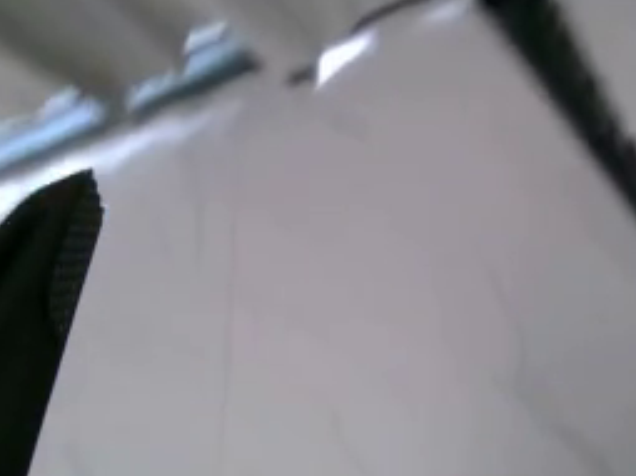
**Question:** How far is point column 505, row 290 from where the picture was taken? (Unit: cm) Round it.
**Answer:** 120

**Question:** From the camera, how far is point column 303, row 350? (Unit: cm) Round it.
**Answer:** 136

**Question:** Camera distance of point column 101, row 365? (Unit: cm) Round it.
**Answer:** 161

